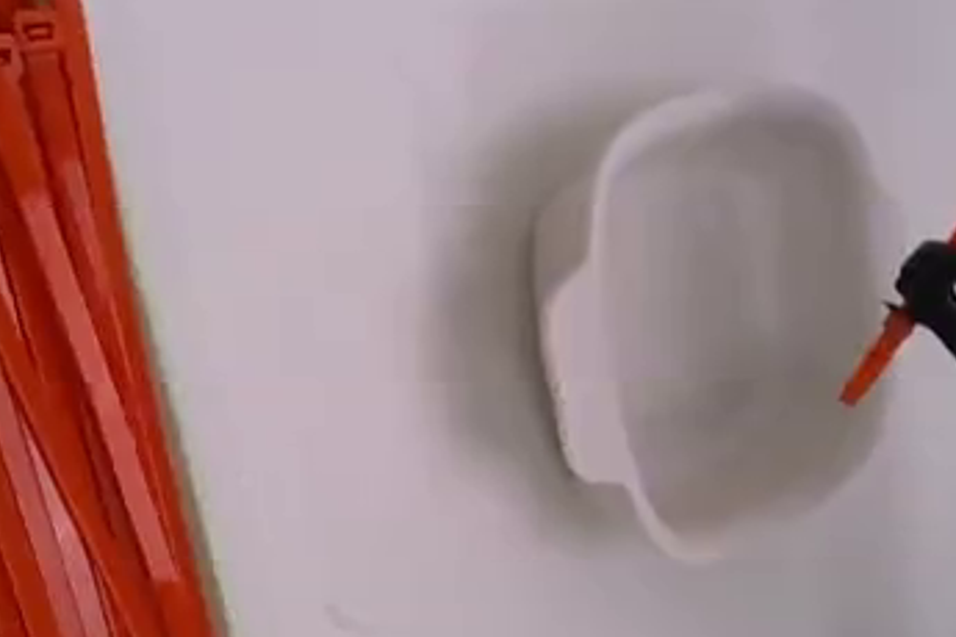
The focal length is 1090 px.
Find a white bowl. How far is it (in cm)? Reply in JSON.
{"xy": [707, 264], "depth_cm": 41.3}
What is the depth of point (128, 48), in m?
0.248
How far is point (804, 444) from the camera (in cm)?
42.5
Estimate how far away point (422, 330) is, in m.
0.315
